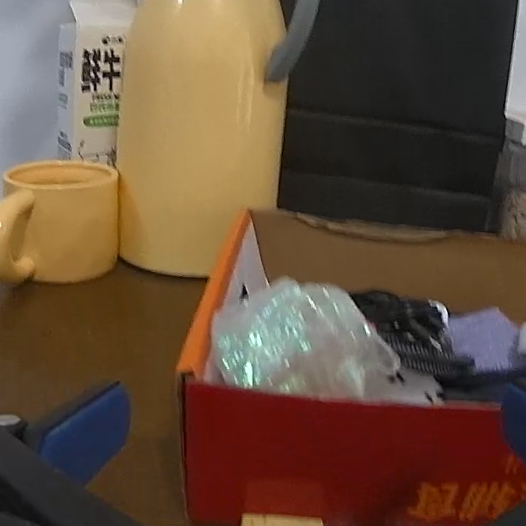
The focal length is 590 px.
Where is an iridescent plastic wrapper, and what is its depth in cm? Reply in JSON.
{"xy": [302, 341], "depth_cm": 20.1}
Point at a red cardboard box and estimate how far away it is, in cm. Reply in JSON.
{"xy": [370, 468], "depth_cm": 19.7}
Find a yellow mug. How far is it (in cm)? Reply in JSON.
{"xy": [54, 221], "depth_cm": 39.7}
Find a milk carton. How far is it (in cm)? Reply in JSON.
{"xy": [93, 37], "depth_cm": 47.5}
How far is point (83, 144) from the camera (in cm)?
50.2
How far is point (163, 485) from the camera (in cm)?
23.1
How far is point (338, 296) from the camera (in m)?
0.213
